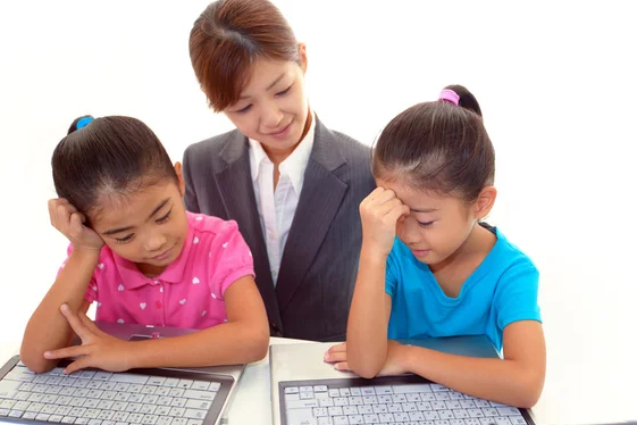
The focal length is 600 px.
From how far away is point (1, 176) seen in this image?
2377 millimetres

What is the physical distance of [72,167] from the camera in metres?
1.12

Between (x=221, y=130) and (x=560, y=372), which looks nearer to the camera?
(x=560, y=372)

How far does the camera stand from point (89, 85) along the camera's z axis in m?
2.30

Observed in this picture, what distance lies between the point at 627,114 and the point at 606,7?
0.36 metres

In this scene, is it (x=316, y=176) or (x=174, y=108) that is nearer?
(x=316, y=176)

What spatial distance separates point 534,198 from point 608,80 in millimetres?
472

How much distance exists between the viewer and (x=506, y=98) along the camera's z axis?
2120 mm

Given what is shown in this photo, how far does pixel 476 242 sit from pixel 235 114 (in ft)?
1.95

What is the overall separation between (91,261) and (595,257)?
1.78 meters

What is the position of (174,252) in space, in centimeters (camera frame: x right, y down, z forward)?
(-29, 8, 120)

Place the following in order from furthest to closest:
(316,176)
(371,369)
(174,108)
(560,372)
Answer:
(174,108) → (560,372) → (316,176) → (371,369)

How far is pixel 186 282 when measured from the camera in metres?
1.28

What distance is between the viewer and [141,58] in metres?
2.29

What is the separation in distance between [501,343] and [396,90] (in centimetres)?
124

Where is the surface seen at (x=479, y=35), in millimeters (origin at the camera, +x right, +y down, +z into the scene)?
(560, -613, 2075)

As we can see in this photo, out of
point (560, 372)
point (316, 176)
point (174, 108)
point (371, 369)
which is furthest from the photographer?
point (174, 108)

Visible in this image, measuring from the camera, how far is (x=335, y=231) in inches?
61.2

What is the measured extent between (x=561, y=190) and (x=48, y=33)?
6.44 feet

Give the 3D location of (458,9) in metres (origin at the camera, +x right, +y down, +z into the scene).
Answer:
(0.48, -0.70, 2.07)

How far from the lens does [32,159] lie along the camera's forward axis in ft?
7.75

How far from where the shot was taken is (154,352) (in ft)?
3.37

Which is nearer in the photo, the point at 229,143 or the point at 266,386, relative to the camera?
the point at 266,386
